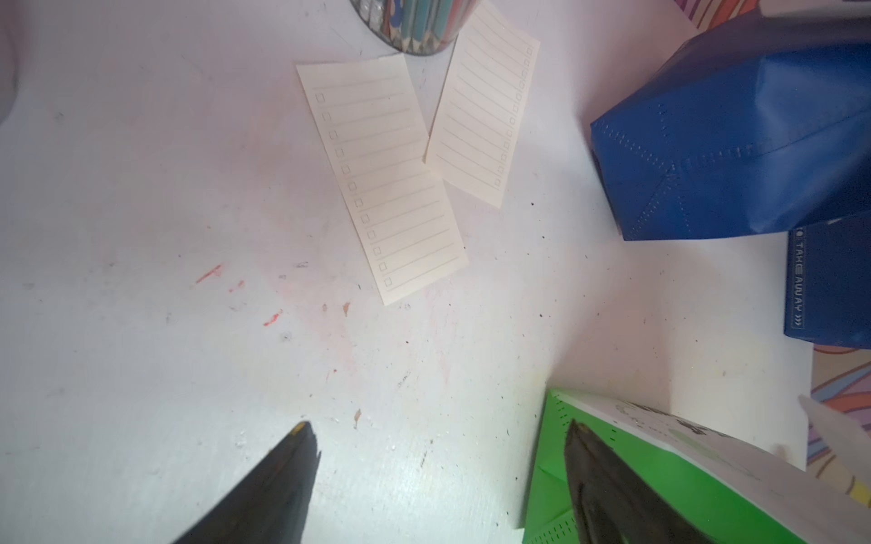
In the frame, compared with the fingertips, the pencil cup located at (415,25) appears higher.
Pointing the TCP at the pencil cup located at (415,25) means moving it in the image up.
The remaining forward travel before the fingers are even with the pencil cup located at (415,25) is 16 cm.
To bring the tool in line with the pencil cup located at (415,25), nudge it left.
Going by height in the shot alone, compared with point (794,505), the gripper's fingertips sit higher.
